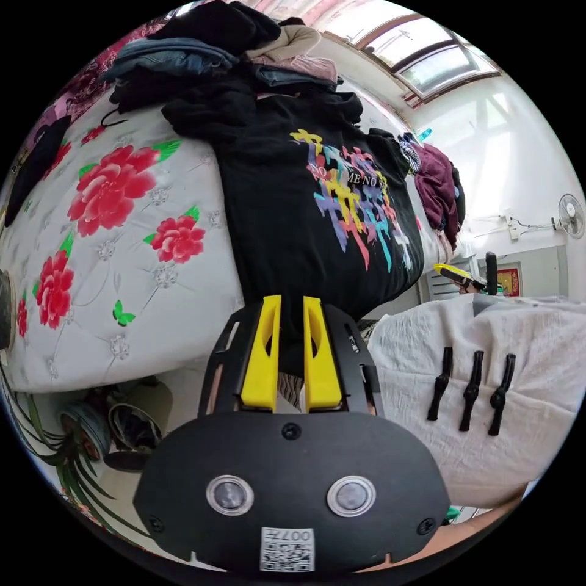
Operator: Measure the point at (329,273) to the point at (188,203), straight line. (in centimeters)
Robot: Estimated: 28.6 cm.
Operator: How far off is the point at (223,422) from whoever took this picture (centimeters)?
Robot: Its depth is about 4.7 cm.
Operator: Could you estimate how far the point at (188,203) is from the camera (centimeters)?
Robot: I'd estimate 23.5 cm.
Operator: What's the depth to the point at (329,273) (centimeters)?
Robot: The depth is 32.0 cm.
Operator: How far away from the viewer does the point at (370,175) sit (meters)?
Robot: It's roughly 0.414 m from the lens.
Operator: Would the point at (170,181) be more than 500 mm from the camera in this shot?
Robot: No.
